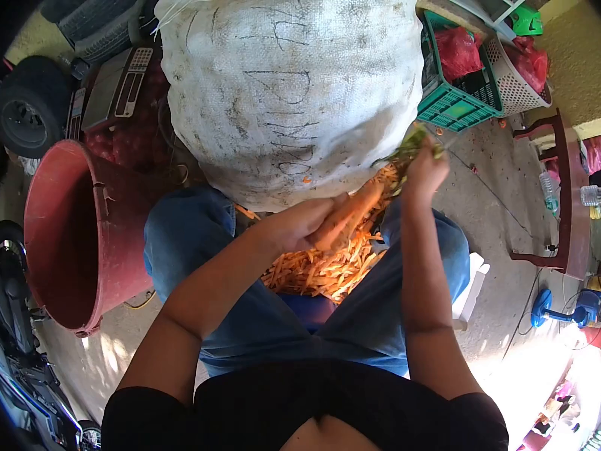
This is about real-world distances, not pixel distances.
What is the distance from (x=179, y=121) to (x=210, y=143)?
0.071 metres

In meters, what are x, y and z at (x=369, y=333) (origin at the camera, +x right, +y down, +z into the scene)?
(0.119, 0.190, 0.360)

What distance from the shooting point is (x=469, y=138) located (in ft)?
2.885

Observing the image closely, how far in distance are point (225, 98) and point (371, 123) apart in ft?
0.749

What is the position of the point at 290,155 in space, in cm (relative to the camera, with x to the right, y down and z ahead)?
(-1.6, -10.9, 35.0)

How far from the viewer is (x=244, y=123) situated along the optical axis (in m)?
0.289

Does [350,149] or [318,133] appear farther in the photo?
[350,149]

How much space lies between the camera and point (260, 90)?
0.806 feet

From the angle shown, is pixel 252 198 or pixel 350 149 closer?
pixel 350 149

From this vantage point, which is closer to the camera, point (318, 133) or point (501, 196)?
point (318, 133)

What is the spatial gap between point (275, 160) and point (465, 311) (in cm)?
110.7

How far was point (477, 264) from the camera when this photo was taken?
0.845 m

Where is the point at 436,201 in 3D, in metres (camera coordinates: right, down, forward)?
(0.567, -0.104, 0.844)

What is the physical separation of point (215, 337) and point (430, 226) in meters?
0.380

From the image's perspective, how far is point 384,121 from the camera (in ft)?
1.139

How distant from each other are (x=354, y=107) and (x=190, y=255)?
0.321 metres

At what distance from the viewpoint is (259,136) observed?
1.016 feet

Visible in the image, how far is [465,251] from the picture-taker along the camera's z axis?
0.350m

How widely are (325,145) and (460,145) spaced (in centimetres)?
94.3

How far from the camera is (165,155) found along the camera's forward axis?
30.27 inches

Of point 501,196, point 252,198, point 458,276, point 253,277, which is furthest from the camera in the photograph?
point 501,196

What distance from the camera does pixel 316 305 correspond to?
2.604 ft

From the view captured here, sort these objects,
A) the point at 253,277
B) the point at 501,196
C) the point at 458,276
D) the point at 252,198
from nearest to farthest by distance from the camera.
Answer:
1. the point at 253,277
2. the point at 458,276
3. the point at 252,198
4. the point at 501,196
